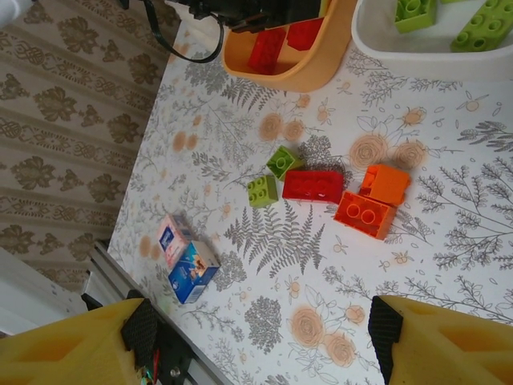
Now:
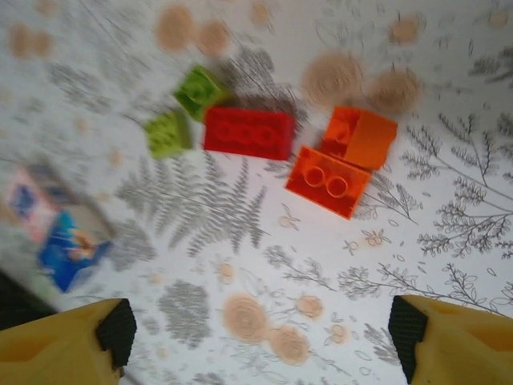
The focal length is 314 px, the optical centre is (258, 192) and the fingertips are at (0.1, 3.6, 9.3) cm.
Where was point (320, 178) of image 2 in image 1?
[357, 212]
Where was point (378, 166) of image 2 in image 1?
[398, 203]
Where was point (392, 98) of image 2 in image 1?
[408, 159]
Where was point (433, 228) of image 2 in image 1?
[444, 248]
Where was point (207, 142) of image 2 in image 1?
[284, 193]
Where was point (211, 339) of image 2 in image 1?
[281, 344]
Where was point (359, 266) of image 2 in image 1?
[391, 280]
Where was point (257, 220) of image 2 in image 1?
[318, 248]
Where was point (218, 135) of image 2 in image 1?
[292, 188]
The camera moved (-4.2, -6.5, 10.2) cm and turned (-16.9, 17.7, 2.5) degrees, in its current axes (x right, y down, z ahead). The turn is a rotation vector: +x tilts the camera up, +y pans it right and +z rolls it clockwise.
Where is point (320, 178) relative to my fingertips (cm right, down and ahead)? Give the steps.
Match in image 1: (357, 212)
Lens distortion: small
Without the rotation = (357, 212) rotated by (16.9, -17.7, -2.5) degrees = (256, 116)
Shift in x = 256 - 320 = -64 px
Pixels from centre = 256 - 258 = -2 px
Depth = (focal length · move right - pixels from centre · move ahead) / shift = (314 · (-4.2) - (-2) · 10.2) / (-64) = (-1318.8 - (-20.4)) / (-64) = -1298.4 / (-64) = 20.3 cm
Right of the camera = (x - centre x) · depth / focal length = (320 - 258) · 20.3 / 314 = 4.0 cm
Down from the camera = (y - centre y) · depth / focal length = (178 - 192) · 20.3 / 314 = -0.9 cm
Offset = (right, down, depth) - fingertips = (4.0, -0.9, 20.3) - (0.1, 3.6, 9.3) = (3.9, -4.5, 11.0) cm
If I closed now, would that point be between the fingertips? no
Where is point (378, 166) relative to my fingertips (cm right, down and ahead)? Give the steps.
Match in image 1: (398, 203)
Lens distortion: small
Without the rotation = (398, 203) rotated by (16.9, -17.7, -2.5) degrees = (293, 107)
Shift in x = 293 - 378 = -85 px
Pixels from centre = 293 - 258 = 35 px
Depth = (focal length · move right - pixels from centre · move ahead) / shift = (314 · (-4.2) - 35 · 10.2) / (-85) = (-1318.8 - 357) / (-85) = -1675.8 / (-85) = 19.7 cm
Right of the camera = (x - centre x) · depth / focal length = (378 - 258) · 19.7 / 314 = 7.5 cm
Down from the camera = (y - centre y) · depth / focal length = (166 - 192) · 19.7 / 314 = -1.6 cm
Offset = (right, down, depth) - fingertips = (7.5, -1.6, 19.7) - (0.1, 3.6, 9.3) = (7.4, -5.2, 10.4) cm
If I closed now, would that point be between the fingertips? no
